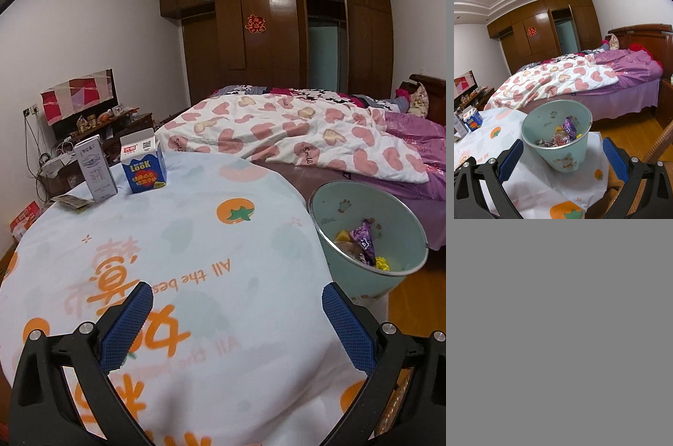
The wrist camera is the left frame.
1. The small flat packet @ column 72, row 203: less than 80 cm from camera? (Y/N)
Y
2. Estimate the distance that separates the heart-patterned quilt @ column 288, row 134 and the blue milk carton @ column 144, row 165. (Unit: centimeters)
About 61.8 cm.
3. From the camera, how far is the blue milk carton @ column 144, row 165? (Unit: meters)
The blue milk carton @ column 144, row 165 sits about 0.367 m away.
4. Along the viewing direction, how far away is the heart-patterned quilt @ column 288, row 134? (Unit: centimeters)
Approximately 76.3 cm.
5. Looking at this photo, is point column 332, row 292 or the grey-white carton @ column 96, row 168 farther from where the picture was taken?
The grey-white carton @ column 96, row 168 sits farther back.
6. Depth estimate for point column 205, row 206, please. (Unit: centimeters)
Approximately 32.0 cm.
